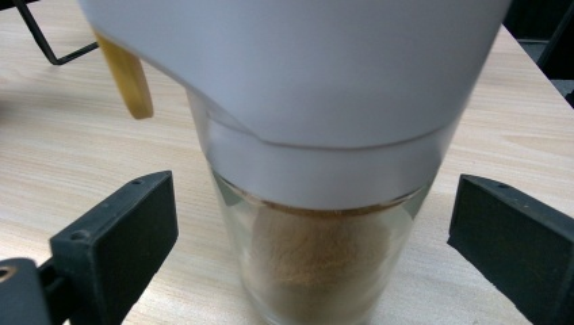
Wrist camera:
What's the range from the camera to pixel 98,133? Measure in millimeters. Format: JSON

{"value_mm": 268}

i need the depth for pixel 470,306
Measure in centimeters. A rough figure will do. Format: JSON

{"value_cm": 14}

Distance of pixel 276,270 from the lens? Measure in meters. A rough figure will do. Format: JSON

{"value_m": 0.09}

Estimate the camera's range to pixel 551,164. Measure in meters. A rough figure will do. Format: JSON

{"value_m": 0.21}

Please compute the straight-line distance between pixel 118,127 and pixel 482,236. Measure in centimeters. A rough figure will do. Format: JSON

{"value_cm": 29}

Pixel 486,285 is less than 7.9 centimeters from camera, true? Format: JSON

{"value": false}

